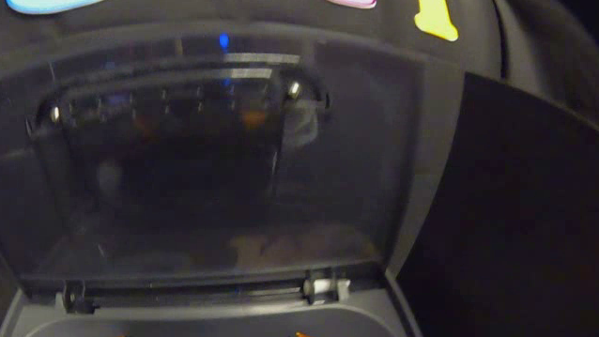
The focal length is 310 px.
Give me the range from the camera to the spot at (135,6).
40.4cm.
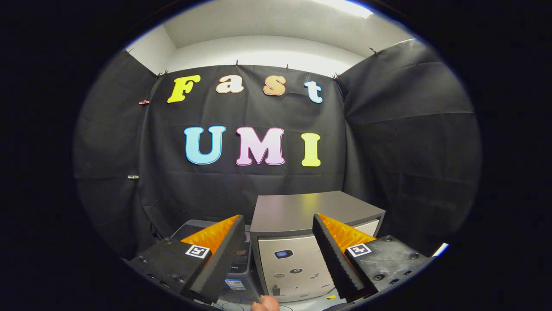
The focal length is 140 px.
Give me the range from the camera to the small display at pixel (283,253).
29.7cm.
